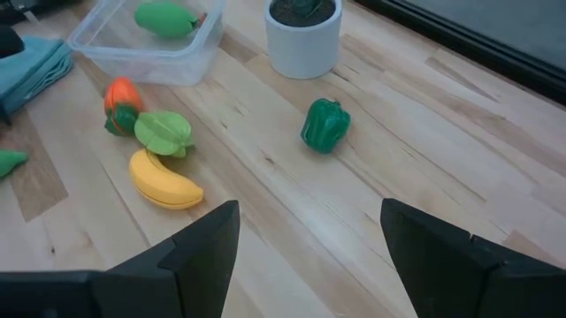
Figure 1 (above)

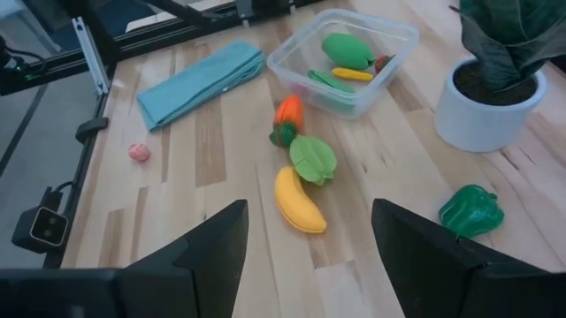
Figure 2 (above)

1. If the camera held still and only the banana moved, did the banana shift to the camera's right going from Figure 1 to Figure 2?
Yes
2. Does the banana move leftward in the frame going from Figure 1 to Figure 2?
No
